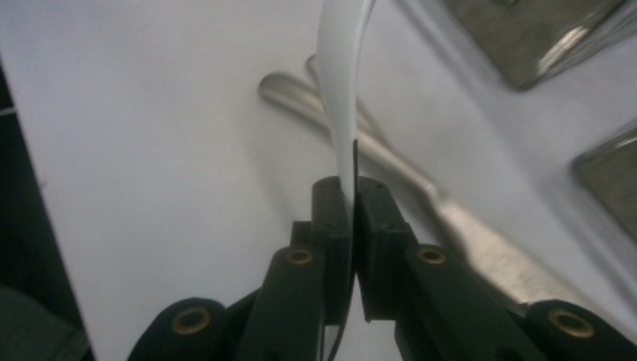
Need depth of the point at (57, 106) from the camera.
approximately 17.5 cm
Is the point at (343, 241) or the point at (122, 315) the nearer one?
the point at (343, 241)
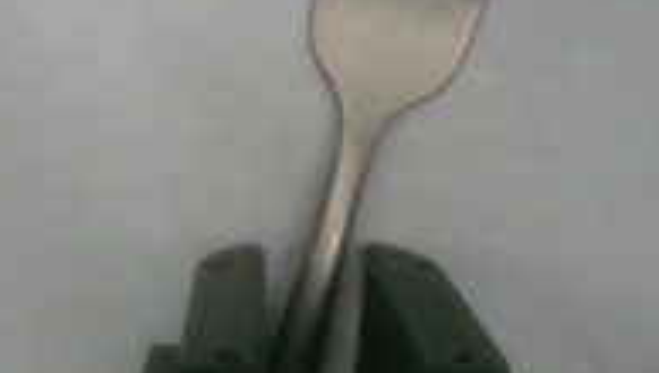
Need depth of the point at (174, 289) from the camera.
approximately 11.0 cm
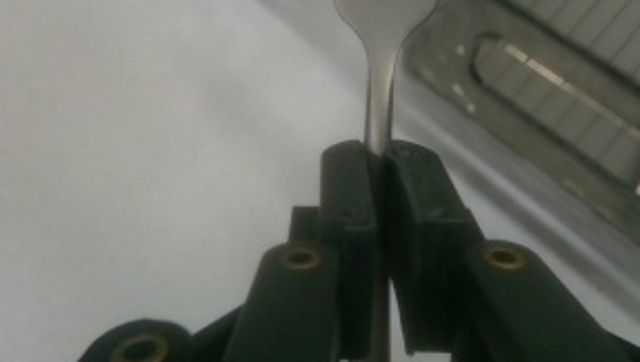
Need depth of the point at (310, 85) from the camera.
approximately 21.2 cm
